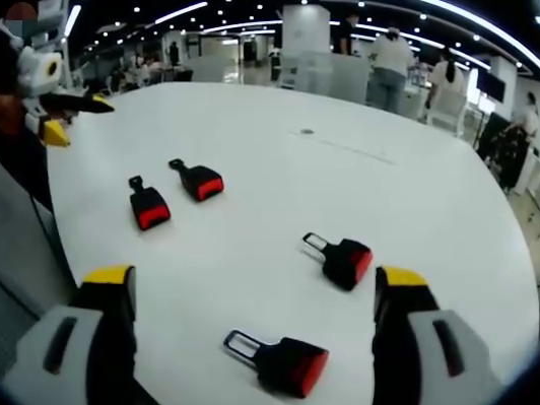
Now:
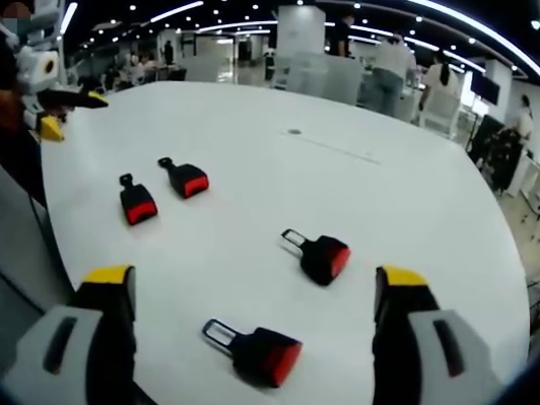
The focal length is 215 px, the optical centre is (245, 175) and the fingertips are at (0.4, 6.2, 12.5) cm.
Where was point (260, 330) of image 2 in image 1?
[286, 340]
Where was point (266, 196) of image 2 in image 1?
[282, 198]
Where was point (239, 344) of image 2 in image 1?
[263, 356]
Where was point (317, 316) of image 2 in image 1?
[340, 321]
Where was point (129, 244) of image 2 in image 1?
[141, 250]
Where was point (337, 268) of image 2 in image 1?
[360, 272]
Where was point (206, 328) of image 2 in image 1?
[228, 340]
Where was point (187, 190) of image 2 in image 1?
[201, 193]
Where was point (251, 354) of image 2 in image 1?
[278, 365]
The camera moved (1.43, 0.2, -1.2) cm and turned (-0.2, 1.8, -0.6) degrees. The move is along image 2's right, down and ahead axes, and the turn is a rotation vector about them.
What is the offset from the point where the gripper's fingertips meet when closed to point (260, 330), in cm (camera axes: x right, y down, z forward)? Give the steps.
Same point in image 1: (286, 340)
Lens distortion: too large to triangulate
Depth by eye ≈ 15.0 cm
Right of the camera ≈ 1.2 cm
Down from the camera ≈ 13.5 cm
Offset = (right, down, depth) - fingertips = (1.2, 13.5, 15.0) - (0.4, 6.2, 12.5) = (0.8, 7.3, 2.5) cm
Between the fingers? no
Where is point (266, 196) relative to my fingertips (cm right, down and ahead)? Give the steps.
Same point in image 1: (282, 198)
Lens distortion: small
With the camera's turn undone = (282, 198) rotated by (0.2, -1.8, 0.6) degrees = (275, 197)
Shift in x = 275 - 266 = 9 px, too small to triangulate
Depth by eye ≈ 35.0 cm
Right of the camera = (x - centre x) * depth / focal length = (266 - 245) * 35.0 / 215 = 3.4 cm
Down from the camera = (y - centre y) * depth / focal length = (196 - 175) * 35.0 / 215 = 3.4 cm
Offset = (right, down, depth) - fingertips = (3.4, 3.4, 35.0) - (0.4, 6.2, 12.5) = (3.0, -2.8, 22.5) cm
Between the fingers? no
